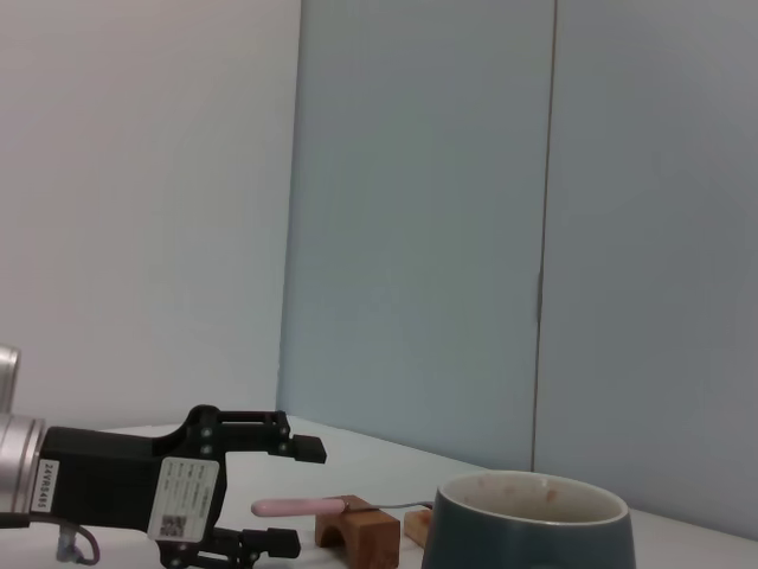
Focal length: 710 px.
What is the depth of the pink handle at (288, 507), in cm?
43.8
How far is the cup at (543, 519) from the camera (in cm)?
27.0
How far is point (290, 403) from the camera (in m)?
0.93
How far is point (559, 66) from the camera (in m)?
0.68
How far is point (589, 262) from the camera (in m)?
0.65
